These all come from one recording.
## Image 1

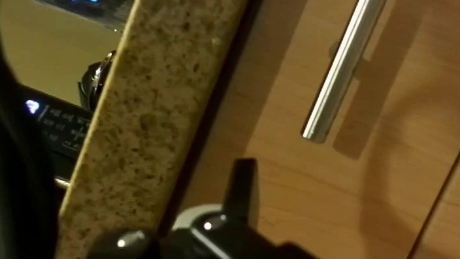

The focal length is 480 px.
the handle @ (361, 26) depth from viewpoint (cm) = 20
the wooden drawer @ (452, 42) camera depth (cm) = 22
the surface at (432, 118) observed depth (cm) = 23
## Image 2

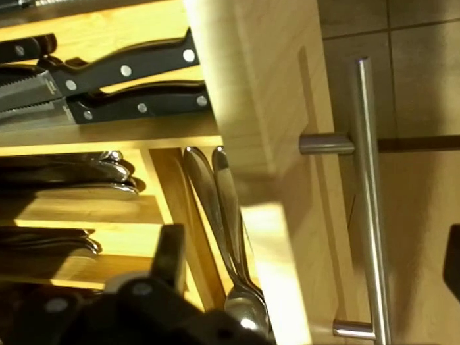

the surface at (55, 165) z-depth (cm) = 35
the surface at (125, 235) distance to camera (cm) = 38
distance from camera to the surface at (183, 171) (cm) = 31
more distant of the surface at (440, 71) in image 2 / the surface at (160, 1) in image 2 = surface at (440, 71) in image 2
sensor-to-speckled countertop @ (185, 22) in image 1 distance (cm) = 20
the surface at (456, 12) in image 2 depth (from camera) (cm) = 84
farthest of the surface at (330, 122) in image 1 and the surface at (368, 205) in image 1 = surface at (368, 205) in image 1
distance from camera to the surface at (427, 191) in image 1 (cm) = 24
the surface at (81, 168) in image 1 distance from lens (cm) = 21
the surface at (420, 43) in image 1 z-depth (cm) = 23
